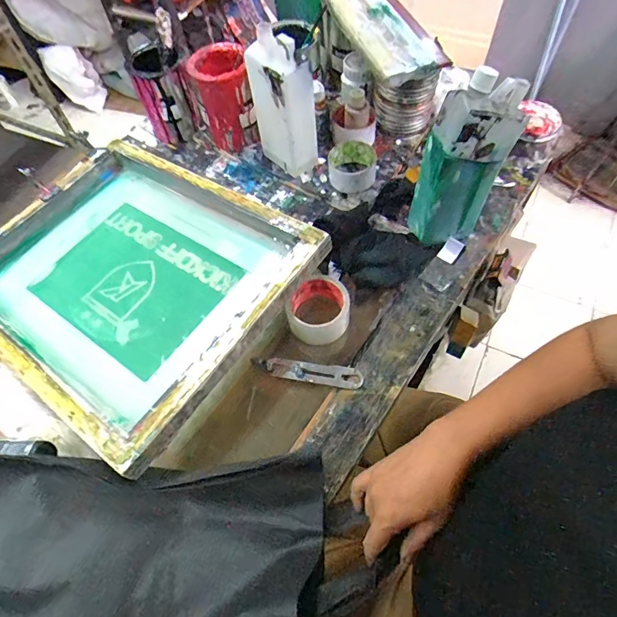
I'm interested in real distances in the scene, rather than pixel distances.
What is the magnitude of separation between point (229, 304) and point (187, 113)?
0.457 metres

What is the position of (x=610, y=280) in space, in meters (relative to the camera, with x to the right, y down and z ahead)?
(1.195, -0.112, 1.621)

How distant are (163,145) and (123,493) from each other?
2.151 ft

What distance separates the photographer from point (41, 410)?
587 mm

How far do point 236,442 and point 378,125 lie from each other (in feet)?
2.013

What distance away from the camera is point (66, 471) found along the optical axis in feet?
1.640

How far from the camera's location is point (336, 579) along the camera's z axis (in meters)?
0.446

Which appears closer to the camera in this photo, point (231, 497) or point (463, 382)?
point (231, 497)

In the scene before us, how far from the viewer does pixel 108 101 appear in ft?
7.029

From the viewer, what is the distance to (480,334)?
73.3 cm

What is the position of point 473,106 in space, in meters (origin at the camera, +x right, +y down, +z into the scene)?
(0.198, -0.241, 0.490)

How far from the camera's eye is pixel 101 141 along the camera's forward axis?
143.5 centimetres

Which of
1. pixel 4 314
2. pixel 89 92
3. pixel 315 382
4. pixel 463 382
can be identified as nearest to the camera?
pixel 315 382

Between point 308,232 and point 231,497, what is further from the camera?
point 308,232

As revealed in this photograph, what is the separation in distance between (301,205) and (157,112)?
0.342m

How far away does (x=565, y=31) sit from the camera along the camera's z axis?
1798 mm

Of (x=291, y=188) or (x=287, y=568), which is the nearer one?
(x=287, y=568)

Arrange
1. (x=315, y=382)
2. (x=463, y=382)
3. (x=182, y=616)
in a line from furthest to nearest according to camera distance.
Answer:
(x=463, y=382) → (x=315, y=382) → (x=182, y=616)

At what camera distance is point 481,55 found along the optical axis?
218.3 cm

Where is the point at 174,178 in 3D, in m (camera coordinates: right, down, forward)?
(-0.242, -0.236, 0.743)

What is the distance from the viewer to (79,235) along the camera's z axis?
719 millimetres

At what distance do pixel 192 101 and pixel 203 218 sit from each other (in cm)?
26.1

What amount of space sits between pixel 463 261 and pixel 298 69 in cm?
38.0
